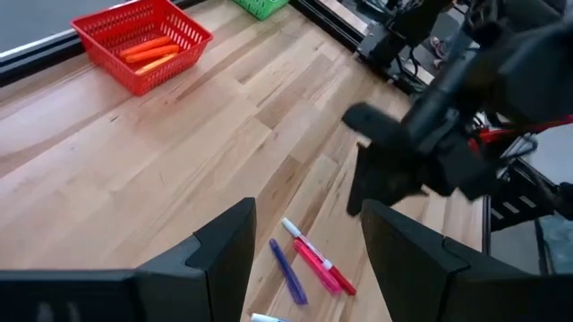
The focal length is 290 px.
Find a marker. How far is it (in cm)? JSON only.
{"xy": [345, 283], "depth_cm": 38.6}
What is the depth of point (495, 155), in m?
0.687
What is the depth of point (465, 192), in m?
0.275
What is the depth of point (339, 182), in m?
0.484
